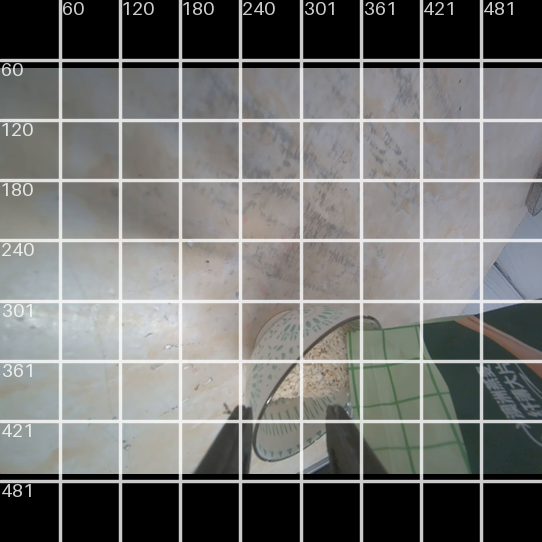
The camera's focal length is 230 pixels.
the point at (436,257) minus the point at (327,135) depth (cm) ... 17.4
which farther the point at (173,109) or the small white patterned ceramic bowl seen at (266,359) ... small white patterned ceramic bowl seen at (266,359)
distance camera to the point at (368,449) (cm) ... 6.4
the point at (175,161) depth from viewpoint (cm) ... 10.7
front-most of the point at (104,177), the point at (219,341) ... point at (104,177)
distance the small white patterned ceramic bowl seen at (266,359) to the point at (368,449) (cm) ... 7.5
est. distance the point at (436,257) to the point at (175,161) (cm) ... 35.2
